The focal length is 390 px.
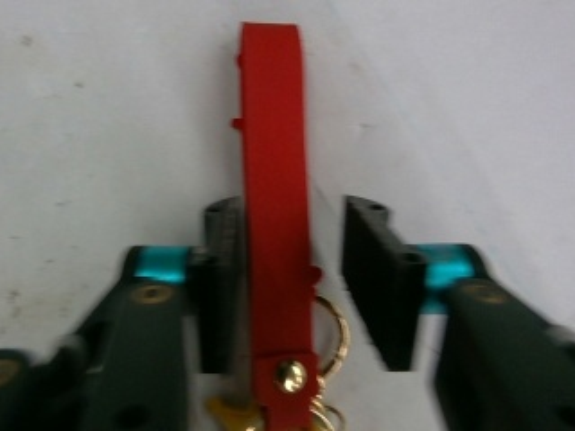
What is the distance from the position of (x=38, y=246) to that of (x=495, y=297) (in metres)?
0.11

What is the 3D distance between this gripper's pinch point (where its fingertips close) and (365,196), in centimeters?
2.8

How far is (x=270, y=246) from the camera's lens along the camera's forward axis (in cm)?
9.7

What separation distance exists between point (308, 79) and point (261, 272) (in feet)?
0.20

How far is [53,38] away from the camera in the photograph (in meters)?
0.11

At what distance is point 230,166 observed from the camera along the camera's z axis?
113 millimetres

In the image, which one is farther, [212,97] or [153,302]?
[212,97]

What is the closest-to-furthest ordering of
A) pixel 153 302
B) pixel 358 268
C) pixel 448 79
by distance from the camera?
pixel 153 302 → pixel 358 268 → pixel 448 79

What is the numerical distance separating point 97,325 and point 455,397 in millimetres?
60

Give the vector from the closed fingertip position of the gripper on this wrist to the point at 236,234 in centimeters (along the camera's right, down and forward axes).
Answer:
(-1.0, -0.2, -2.4)

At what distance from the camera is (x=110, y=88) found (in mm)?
110

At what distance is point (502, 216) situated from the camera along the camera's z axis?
0.12m

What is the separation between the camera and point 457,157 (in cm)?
12.5

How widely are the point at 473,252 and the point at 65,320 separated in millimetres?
100

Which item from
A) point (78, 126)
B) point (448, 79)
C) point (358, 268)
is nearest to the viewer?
point (358, 268)

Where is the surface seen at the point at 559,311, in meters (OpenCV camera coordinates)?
(0.080, 0.029, 0.123)

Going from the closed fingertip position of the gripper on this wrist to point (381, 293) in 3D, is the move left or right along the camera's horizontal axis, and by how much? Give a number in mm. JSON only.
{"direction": "right", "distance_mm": 20}

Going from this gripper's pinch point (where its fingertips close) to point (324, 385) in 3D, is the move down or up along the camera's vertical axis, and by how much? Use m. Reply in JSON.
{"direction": "down", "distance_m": 0.040}

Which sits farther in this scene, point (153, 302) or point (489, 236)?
point (489, 236)

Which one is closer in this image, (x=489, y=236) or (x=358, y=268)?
(x=358, y=268)

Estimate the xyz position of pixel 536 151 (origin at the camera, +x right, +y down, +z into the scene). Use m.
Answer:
(0.078, -0.020, 0.130)

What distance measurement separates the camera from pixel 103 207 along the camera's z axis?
10.6cm

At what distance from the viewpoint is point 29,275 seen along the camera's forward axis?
0.10 meters

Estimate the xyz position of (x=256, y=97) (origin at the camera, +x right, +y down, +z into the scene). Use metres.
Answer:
(-0.008, -0.031, 0.102)

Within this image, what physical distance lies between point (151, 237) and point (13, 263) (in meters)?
0.04

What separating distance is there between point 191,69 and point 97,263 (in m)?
0.06

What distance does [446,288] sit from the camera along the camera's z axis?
0.07 meters
